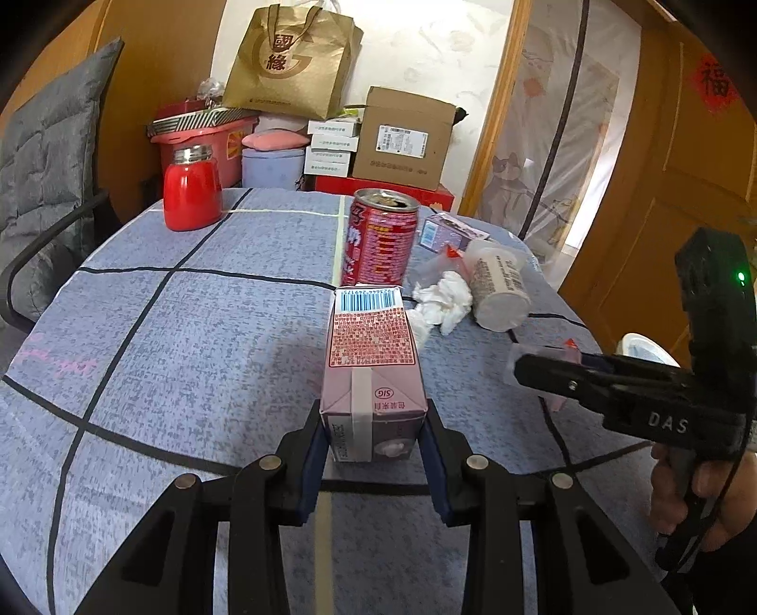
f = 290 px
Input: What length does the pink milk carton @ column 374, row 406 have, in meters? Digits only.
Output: 0.078
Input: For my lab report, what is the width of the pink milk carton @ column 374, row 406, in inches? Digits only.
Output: 1.4
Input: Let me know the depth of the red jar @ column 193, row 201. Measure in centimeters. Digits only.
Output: 27.0
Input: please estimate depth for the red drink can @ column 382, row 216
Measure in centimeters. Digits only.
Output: 18.1
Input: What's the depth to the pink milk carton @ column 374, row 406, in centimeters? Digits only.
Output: 9.5
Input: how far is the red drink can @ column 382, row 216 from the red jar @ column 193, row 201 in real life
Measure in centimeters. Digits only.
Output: 24.9
